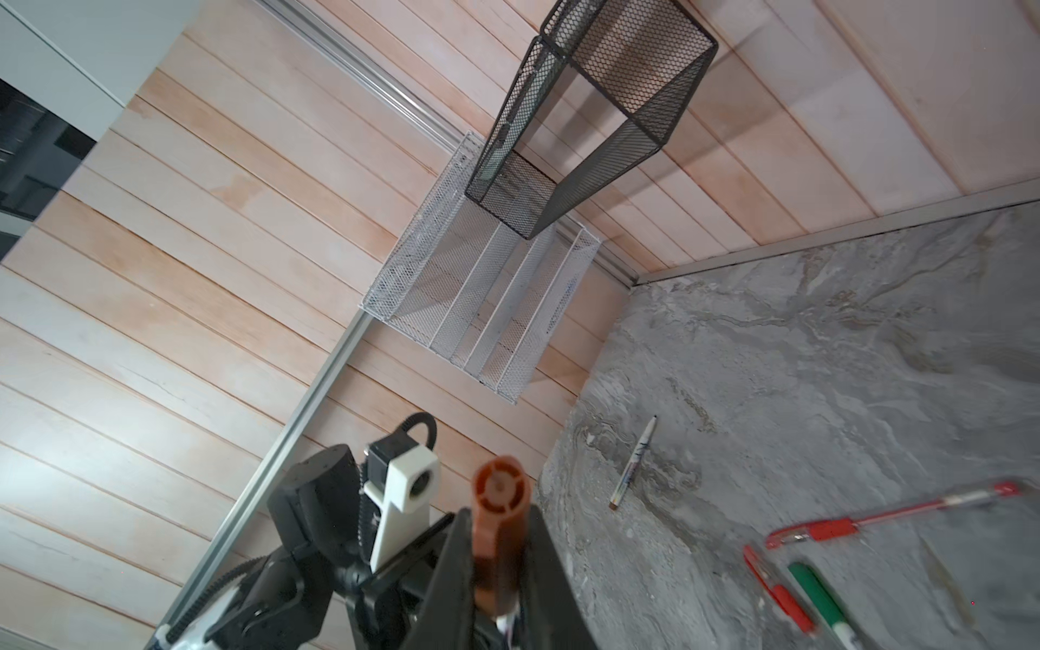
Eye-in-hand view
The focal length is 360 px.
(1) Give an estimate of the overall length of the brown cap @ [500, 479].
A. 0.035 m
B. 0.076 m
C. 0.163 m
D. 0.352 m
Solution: A.
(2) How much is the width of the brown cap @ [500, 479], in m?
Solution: 0.011 m
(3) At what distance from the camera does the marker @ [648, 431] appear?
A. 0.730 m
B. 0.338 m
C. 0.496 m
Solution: C.
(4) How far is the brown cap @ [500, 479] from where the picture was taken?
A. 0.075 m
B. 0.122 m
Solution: A.
